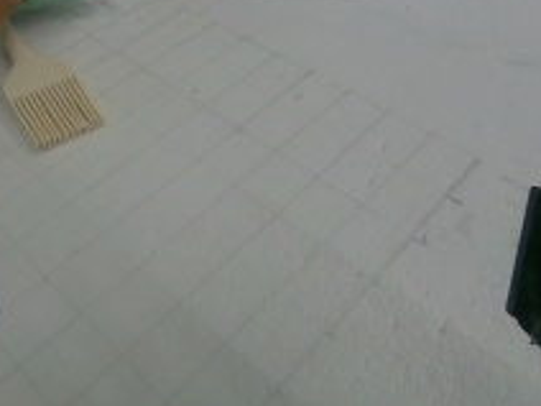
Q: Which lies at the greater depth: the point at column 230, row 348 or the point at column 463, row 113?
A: point at column 463, row 113
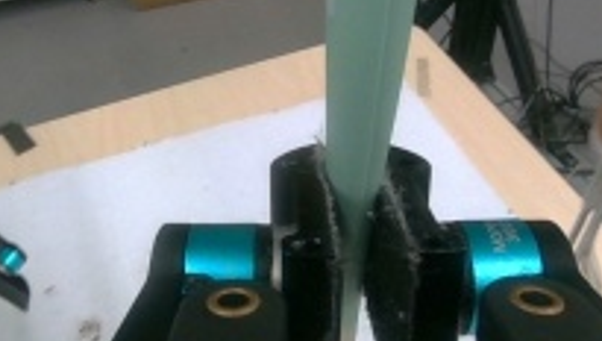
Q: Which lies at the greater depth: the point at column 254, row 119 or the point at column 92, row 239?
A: point at column 254, row 119
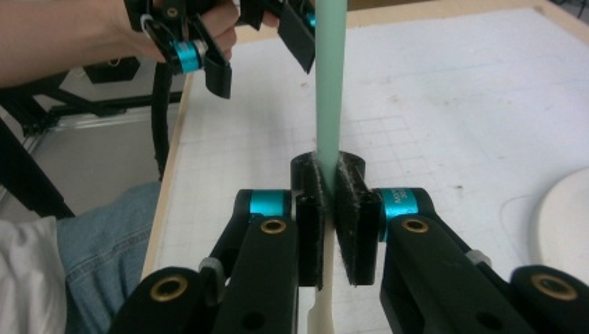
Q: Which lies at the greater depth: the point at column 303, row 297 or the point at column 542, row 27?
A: point at column 542, row 27
